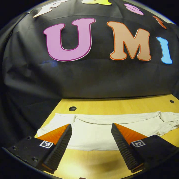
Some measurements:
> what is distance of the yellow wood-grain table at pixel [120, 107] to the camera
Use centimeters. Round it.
around 39 centimeters
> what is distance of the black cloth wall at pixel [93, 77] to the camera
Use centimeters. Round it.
around 38 centimeters
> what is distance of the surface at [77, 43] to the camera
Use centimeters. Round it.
around 28 centimeters
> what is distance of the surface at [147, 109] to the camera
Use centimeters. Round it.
around 33 centimeters
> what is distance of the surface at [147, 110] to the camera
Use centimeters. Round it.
around 32 centimeters
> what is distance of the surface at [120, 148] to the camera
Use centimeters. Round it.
around 8 centimeters
